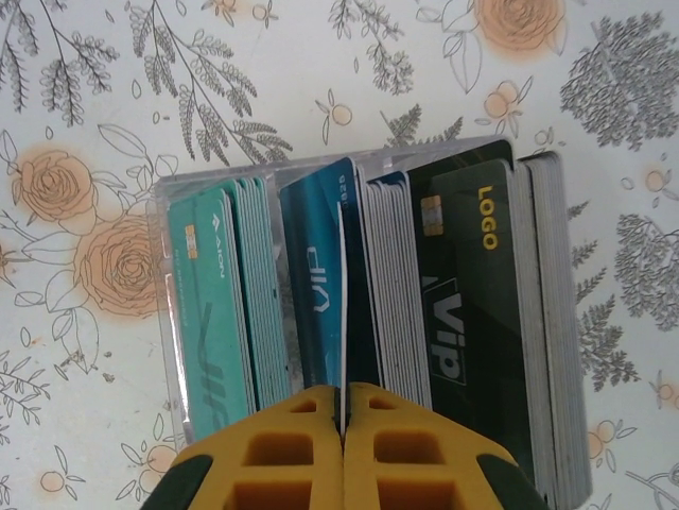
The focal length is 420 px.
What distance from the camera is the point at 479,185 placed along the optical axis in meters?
0.102

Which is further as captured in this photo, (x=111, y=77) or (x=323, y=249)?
(x=111, y=77)

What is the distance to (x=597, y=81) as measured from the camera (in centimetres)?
18.3

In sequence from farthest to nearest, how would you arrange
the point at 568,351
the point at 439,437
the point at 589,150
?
the point at 589,150 → the point at 568,351 → the point at 439,437

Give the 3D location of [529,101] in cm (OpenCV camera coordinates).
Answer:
(8.2, -6.6, 18.0)

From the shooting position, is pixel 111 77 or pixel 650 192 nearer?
pixel 111 77

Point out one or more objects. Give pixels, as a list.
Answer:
- clear box (161, 266)

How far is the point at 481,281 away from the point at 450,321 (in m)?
0.017

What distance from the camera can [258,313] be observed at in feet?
0.385

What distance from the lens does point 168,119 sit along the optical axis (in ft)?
0.539

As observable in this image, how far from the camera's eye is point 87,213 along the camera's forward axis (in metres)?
0.162

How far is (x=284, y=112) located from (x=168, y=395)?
0.404 ft

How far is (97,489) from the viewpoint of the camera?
16.4 cm

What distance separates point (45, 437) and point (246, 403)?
10.3 centimetres

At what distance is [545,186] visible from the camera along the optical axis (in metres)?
0.098

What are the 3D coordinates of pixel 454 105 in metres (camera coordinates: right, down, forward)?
(0.048, -0.063, 0.177)

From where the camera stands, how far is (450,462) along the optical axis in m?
0.062
